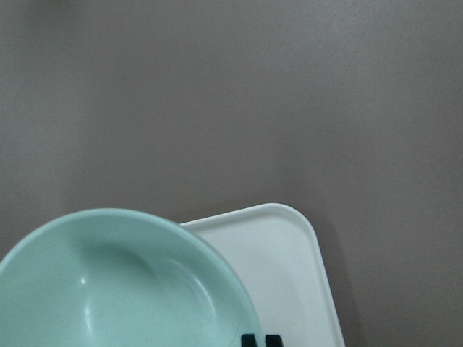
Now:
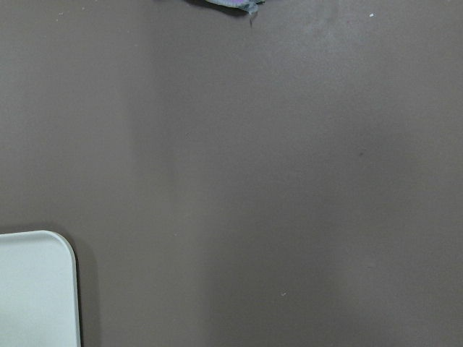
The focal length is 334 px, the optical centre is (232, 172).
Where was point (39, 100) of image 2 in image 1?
[222, 55]
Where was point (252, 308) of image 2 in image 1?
out of view
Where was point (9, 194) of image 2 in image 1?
[199, 171]
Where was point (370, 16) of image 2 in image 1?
out of view
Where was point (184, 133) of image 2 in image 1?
[433, 59]
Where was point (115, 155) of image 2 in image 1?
[340, 102]
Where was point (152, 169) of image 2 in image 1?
[396, 110]
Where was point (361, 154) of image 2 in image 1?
out of view
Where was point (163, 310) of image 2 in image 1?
[447, 282]
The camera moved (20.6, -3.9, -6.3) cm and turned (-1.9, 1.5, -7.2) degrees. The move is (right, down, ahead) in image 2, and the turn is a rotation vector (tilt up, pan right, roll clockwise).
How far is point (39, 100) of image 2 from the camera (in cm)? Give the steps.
Same point in image 1: (222, 55)
Lens distortion: small
With the camera's turn undone = (222, 55) rotated by (1.9, -1.5, 7.2) degrees = (229, 41)
Disparity in x = 229 - 39 = 190 px
Pixels from centre = 229 - 232 = -3 px
Depth = (focal length * move right - pixels from centre * move ahead) / disparity = (334 * 20.6 - (-3) * (-6.3)) / 190 = (6880.4 - 18.9) / 190 = 6861.5 / 190 = 36.1 cm
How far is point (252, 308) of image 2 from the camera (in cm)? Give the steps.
Same point in image 1: out of view, so can't triangulate
Estimated depth ≈ 29.8 cm
